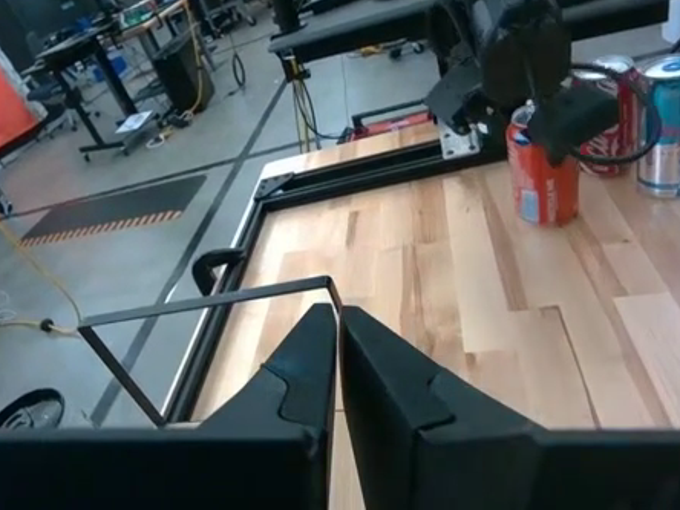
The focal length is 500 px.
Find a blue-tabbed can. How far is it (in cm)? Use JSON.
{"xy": [676, 72], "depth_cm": 44.9}
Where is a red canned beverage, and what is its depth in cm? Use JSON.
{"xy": [547, 186], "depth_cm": 50.9}
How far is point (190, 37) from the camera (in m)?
4.949
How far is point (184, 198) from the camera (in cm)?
318.6
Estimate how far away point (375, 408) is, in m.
0.074
